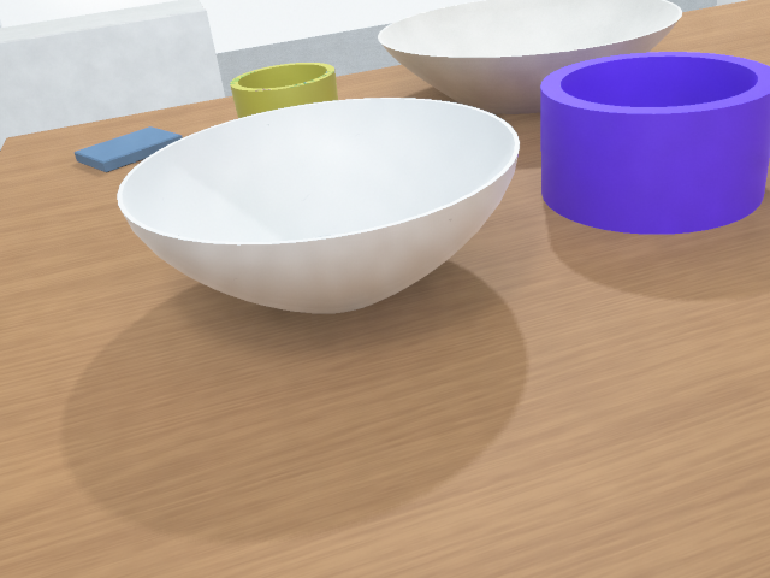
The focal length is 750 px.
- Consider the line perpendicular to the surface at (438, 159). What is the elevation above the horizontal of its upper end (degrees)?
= 39
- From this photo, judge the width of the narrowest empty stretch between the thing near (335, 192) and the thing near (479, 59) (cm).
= 8.9
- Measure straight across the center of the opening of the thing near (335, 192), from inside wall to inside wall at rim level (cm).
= 13.6
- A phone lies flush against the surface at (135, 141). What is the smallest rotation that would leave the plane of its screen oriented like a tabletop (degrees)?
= 0
